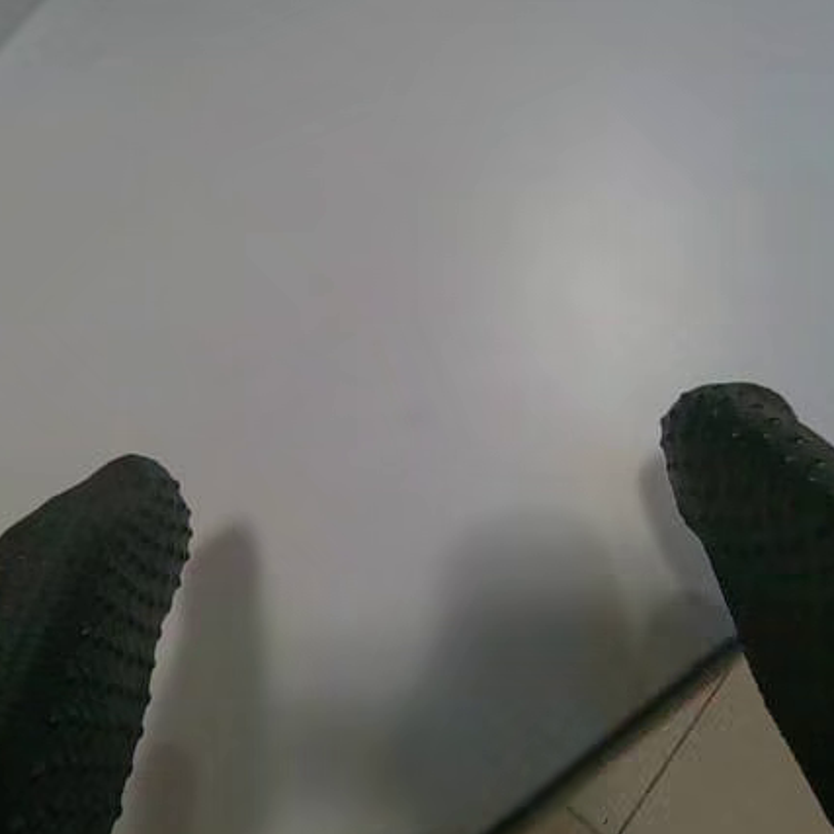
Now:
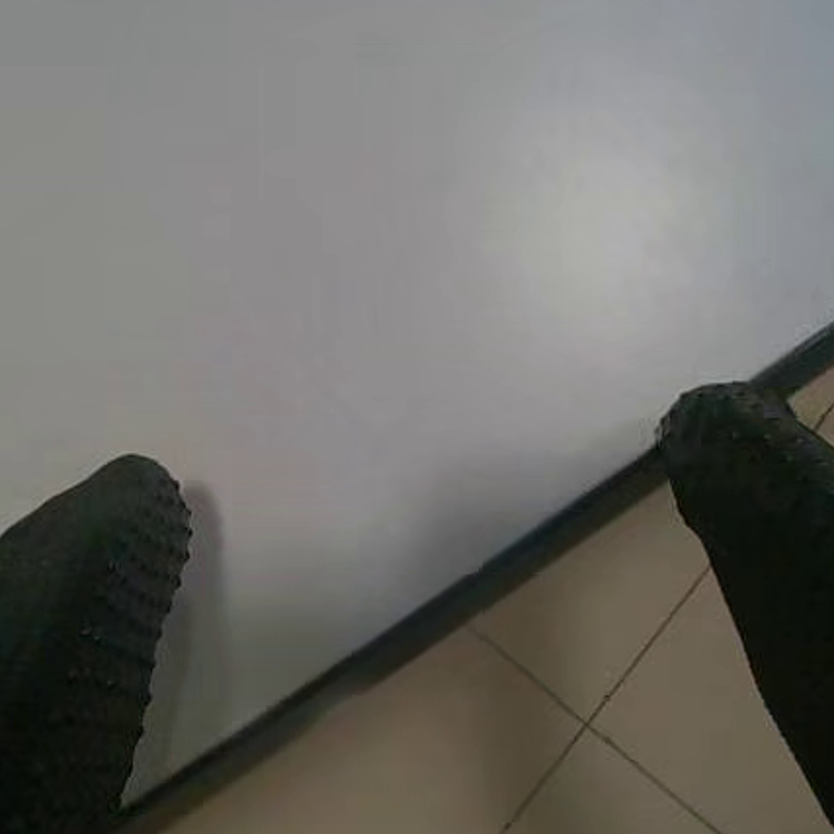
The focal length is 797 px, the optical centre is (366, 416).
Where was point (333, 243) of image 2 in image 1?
[326, 455]
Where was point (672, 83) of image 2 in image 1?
[651, 286]
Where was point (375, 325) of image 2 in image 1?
[370, 544]
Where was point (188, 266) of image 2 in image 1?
[184, 480]
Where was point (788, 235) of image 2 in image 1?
hidden
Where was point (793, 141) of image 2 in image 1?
[772, 346]
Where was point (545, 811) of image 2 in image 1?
out of view
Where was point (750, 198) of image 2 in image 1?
hidden
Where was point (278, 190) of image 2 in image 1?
[271, 398]
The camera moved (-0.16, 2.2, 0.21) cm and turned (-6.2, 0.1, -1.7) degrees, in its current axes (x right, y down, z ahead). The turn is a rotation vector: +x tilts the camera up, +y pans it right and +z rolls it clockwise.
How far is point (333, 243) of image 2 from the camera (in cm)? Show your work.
Same point in image 1: (326, 455)
Lens distortion: small
With the camera's turn undone = (326, 455) rotated by (6.2, -0.1, 1.7) degrees = (325, 367)
Shift in y = 367 - 243 = 124 px
Pixels from centre = 367 - 416 = -49 px
Depth = (focal length × move down - pixels from centre × move ahead) / shift = (797 × 2.2 - (-49) × 0.21) / 124 = (1753.4 - (-10.29)) / 124 = 1763.69 / 124 = 14.2 cm
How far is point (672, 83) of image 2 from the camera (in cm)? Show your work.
Same point in image 1: (651, 286)
Lens distortion: small
With the camera's turn undone = (651, 286) rotated by (6.2, -0.1, 1.7) degrees = (661, 204)
Shift in y = 204 - 83 = 121 px
Pixels from centre = 204 - 416 = -212 px
Depth = (focal length × move down - pixels from centre × move ahead) / shift = (797 × 2.2 - (-212) × 0.21) / 121 = (1753.4 - (-44.52)) / 121 = 1797.92 / 121 = 14.9 cm
